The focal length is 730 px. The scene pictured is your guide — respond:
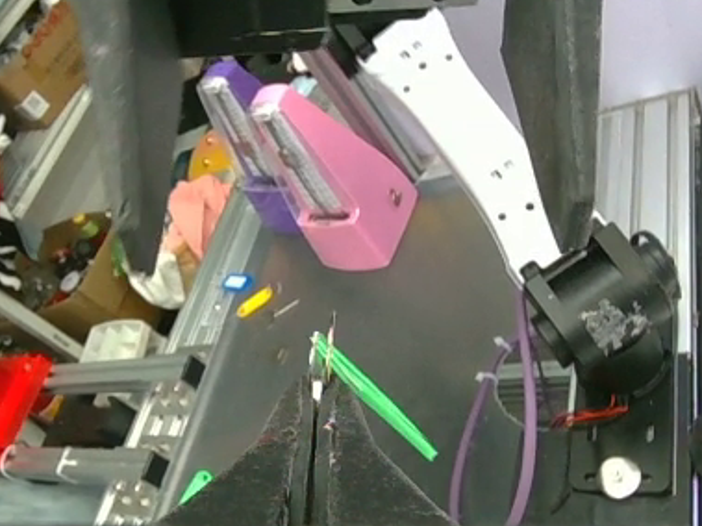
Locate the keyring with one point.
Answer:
[376,400]

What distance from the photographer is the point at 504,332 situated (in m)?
0.63

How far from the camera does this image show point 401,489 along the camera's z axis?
9.0 cm

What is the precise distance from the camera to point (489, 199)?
46.3 cm

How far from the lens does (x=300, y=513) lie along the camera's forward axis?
0.08 m

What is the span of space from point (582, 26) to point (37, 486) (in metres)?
0.89

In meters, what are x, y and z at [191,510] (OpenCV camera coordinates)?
(-0.019, 0.029, 0.083)

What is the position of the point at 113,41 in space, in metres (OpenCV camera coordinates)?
(-0.041, -0.039, 0.129)

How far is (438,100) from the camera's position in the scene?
0.48 meters

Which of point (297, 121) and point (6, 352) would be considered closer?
point (297, 121)

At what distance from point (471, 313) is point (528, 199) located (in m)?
0.22

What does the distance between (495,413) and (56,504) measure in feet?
1.80

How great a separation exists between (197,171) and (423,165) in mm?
1637

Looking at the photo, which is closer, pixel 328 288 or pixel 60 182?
pixel 328 288

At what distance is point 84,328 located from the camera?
2.07 meters

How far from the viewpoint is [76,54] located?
2213 mm

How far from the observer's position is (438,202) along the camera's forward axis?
77.7 cm

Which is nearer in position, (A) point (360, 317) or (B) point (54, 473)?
(A) point (360, 317)
